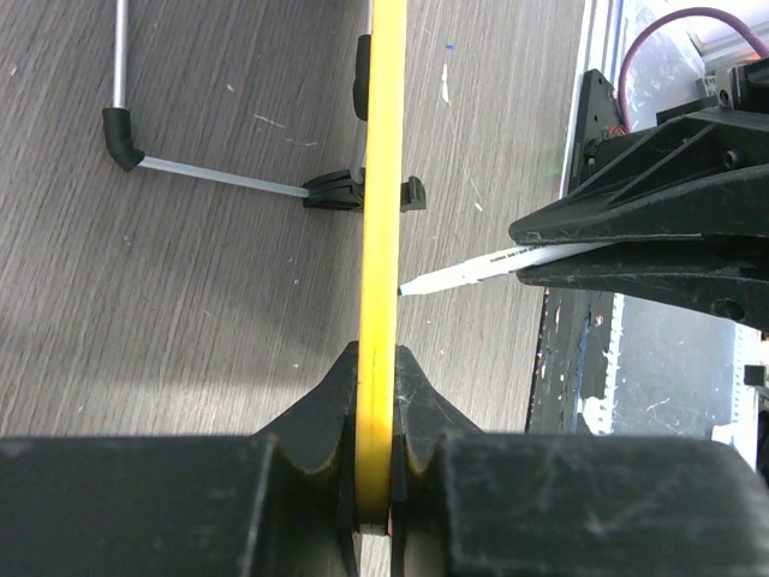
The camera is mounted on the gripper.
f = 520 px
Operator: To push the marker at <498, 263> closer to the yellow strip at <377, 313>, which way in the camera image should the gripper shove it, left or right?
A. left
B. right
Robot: A.
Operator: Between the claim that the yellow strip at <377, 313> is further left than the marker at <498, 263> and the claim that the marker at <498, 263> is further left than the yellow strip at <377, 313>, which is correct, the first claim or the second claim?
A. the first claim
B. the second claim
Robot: A.
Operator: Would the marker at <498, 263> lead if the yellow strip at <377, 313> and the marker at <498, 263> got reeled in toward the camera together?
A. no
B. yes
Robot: A.
